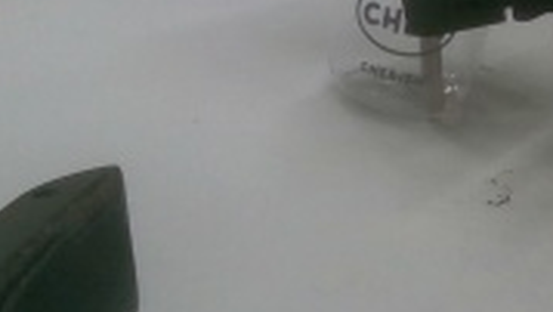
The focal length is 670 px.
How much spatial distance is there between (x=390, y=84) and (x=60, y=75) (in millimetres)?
150

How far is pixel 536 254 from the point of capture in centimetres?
23.0

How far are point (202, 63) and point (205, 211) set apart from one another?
0.398 feet

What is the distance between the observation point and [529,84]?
353mm

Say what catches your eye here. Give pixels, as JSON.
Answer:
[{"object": "clear cup", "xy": [403, 47]}]

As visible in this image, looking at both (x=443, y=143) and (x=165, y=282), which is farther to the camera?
(x=443, y=143)

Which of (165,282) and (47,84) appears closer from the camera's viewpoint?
(165,282)

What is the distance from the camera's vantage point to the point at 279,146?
28.1 cm

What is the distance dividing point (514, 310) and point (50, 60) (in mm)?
239

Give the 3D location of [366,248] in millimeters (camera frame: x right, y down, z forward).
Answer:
(31, 32, 229)

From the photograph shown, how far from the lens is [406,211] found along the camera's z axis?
0.249 m

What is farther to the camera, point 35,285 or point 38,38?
point 38,38

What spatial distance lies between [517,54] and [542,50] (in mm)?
20

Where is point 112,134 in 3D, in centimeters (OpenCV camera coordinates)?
(-6.4, -0.9, 28.2)

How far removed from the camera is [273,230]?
23.5cm

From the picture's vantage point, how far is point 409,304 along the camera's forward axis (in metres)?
0.207

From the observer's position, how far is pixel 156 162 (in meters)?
0.267

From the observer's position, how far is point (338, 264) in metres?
0.222
